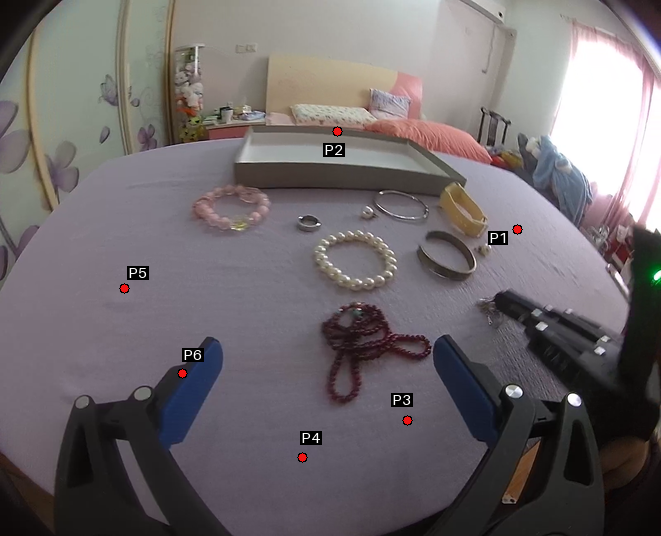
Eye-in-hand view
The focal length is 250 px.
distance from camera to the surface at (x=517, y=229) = 32.2 cm
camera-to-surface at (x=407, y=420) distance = 12.3 cm
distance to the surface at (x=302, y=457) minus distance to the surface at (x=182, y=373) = 3.0 cm
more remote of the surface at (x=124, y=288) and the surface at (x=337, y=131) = The surface at (x=337, y=131)
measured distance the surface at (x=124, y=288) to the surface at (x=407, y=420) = 22.8 cm
